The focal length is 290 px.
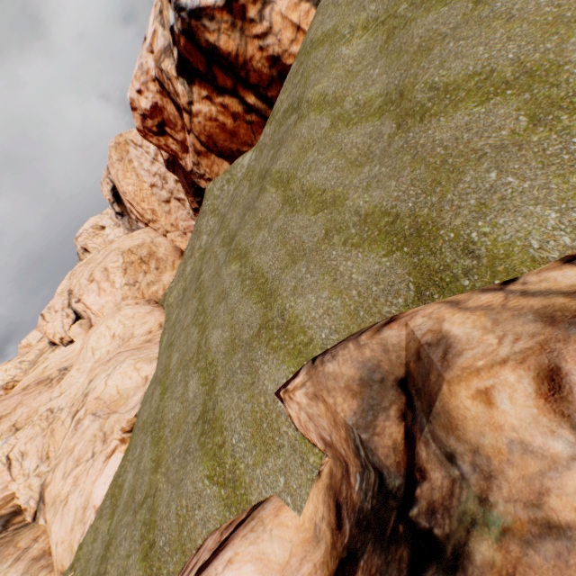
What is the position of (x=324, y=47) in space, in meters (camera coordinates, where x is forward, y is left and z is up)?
(12.19, -1.54, 10.19)

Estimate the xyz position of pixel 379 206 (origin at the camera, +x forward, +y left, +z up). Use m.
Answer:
(6.39, -2.03, 1.81)

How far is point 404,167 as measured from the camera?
619cm

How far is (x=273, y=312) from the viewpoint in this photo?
298 inches

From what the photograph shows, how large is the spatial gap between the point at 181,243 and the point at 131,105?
136 ft

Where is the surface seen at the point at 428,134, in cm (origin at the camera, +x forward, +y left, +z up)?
(597, -292, 318)

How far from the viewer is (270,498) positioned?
5.23 m

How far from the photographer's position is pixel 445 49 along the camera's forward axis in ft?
22.1

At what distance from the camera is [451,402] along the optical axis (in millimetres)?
2732

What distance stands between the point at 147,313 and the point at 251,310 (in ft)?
66.2

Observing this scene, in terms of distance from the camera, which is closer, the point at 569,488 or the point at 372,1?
the point at 569,488

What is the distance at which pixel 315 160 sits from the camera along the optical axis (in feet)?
31.1

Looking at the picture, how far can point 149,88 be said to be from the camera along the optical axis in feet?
86.6

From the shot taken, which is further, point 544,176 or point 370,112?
point 370,112

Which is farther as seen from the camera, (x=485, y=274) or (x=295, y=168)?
(x=295, y=168)

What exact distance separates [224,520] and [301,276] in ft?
17.9

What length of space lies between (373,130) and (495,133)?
374 centimetres

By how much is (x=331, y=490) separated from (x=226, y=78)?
24611 millimetres

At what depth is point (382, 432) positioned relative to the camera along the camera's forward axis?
11.6ft

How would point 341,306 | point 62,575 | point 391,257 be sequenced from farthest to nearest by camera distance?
point 62,575 > point 341,306 > point 391,257

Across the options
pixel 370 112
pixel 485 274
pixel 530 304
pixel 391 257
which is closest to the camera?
pixel 530 304

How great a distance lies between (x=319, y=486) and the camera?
4.71m

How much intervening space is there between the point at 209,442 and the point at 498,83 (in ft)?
30.9
